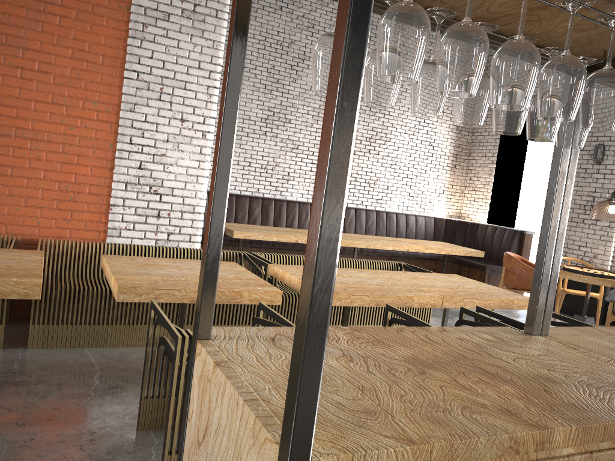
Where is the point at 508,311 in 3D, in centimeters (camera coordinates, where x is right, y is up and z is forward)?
(292, -133, 770)

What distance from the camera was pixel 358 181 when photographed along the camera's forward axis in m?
9.81

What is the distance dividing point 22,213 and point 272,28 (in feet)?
18.5

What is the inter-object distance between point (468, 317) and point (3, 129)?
18.6ft

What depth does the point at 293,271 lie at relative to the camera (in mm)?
4190

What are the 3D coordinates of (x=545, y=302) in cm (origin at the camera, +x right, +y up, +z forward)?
(83, -29, 185)

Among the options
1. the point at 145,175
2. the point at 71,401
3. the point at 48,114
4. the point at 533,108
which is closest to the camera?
the point at 533,108

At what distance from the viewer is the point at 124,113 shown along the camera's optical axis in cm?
459

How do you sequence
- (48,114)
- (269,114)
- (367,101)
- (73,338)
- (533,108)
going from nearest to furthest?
(367,101), (533,108), (73,338), (48,114), (269,114)

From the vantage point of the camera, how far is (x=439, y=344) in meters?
1.57

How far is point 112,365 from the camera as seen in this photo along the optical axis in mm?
3764

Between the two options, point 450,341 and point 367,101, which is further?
point 450,341

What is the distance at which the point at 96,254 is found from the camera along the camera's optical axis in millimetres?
4487

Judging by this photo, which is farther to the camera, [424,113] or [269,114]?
[269,114]

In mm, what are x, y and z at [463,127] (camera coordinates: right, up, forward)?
(3135, 1853, 10710)

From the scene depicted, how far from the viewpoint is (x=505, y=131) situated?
1504mm

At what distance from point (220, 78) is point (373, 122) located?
5.31m

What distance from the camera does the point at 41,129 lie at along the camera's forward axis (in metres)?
4.35

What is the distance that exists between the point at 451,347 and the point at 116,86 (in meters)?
3.95

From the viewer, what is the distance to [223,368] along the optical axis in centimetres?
115

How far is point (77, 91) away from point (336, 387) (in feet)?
13.5

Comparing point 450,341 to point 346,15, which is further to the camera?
point 450,341

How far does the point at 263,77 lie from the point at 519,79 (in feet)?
26.4
